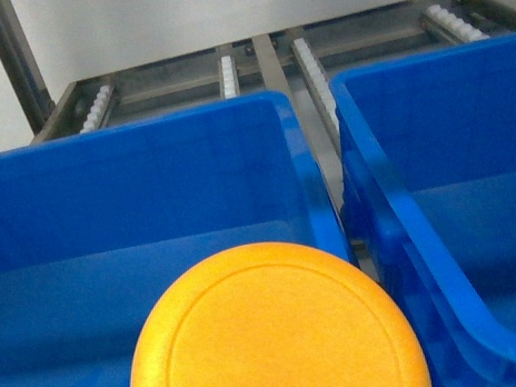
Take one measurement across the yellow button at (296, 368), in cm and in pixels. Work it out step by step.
Actual span ≈ 4.4 cm
Edges: (134, 368), (426, 368)
Span in the image = 426 − 134 = 292 px
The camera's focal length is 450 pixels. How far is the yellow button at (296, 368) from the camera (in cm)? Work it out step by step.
Distance = focal length × actual span / span in the image = 450 × 4.4 / 292 = 6.8 cm
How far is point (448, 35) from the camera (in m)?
0.902
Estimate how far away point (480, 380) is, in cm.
22.0
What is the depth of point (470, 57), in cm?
40.6
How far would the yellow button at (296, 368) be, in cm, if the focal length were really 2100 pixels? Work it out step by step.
Distance = focal length × actual span / span in the image = 2100 × 4.4 / 292 = 31.6 cm
